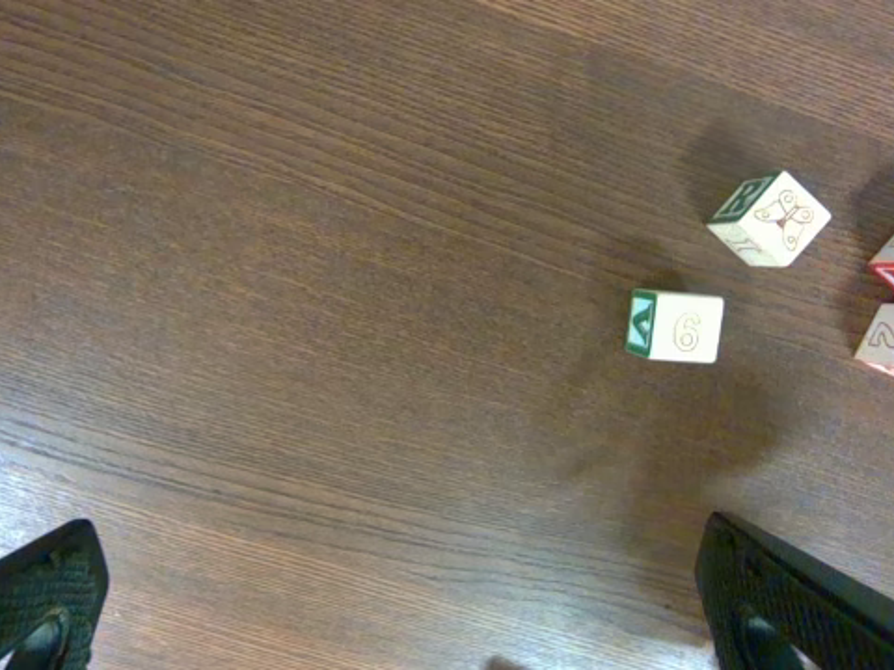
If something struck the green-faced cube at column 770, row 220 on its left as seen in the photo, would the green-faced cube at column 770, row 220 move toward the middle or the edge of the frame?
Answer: the edge
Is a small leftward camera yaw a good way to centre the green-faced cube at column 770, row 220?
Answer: no
